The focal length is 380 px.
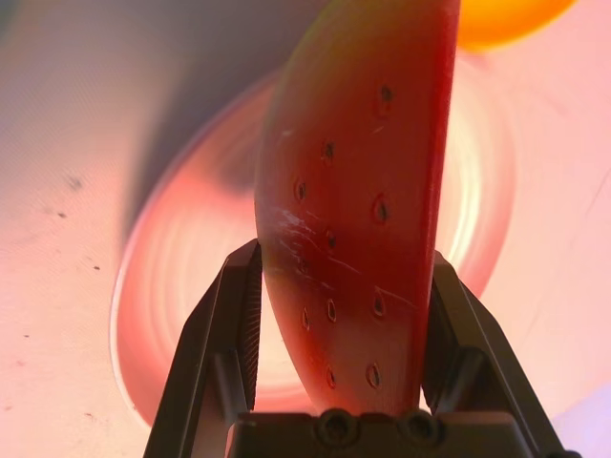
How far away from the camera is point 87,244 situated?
125mm

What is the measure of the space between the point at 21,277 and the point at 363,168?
115 mm

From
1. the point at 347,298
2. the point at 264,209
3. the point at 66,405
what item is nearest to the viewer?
the point at 347,298

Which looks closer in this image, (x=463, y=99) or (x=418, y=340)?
(x=418, y=340)

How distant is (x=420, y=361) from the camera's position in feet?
0.266

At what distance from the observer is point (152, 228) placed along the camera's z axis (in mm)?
132

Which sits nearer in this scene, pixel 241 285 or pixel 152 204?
pixel 241 285

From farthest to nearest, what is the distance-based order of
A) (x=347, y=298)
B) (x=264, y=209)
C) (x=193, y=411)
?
(x=264, y=209), (x=347, y=298), (x=193, y=411)

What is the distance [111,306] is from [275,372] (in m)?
0.092

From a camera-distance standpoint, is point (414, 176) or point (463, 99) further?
point (463, 99)

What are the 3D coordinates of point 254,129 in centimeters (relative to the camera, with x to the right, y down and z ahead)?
(-1.6, -3.5, 13.4)

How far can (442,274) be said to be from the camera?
9.9 centimetres

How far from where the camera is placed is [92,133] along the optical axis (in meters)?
0.110

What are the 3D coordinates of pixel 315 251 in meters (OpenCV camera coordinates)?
(0.004, 0.006, 0.097)

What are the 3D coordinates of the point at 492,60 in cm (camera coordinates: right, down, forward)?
(8.7, -7.6, 16.9)

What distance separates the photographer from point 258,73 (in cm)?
12.6

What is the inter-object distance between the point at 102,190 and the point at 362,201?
0.086 metres

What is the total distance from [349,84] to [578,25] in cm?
18.7

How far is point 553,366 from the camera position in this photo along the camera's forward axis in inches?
15.78

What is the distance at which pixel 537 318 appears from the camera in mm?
329

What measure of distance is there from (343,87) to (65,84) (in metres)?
0.077

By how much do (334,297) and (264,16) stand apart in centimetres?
9.0

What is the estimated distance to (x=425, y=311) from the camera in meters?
0.076
